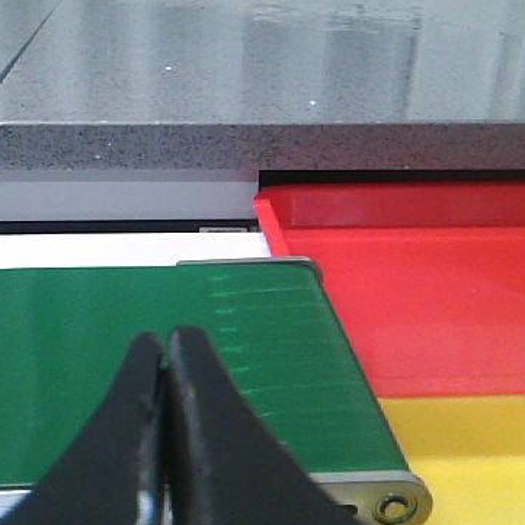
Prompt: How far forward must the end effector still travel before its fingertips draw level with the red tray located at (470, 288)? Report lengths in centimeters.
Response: 34.0 cm along the approach axis.

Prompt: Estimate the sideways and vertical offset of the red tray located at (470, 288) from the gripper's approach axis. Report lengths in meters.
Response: You'd move 0.203 m to the right and 0.164 m down.

